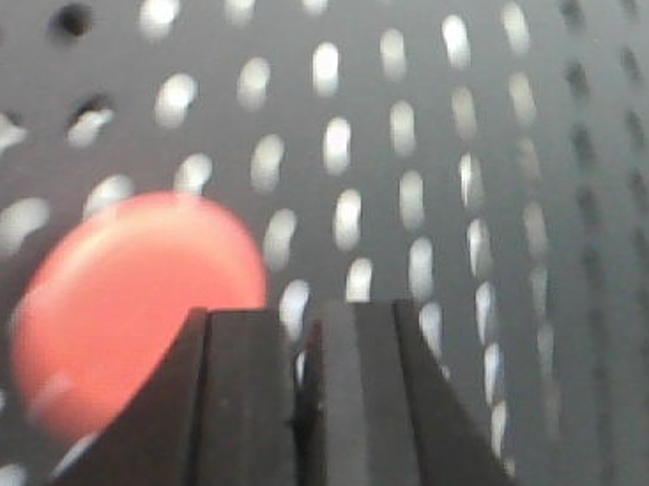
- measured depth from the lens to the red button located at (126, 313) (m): 0.154
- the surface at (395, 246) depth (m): 0.206
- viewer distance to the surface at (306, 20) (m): 0.178
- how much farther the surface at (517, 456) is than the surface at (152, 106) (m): 0.073
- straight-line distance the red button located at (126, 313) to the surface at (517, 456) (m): 0.131
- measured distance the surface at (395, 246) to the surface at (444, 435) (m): 0.121
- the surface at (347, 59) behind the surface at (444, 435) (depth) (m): 0.098
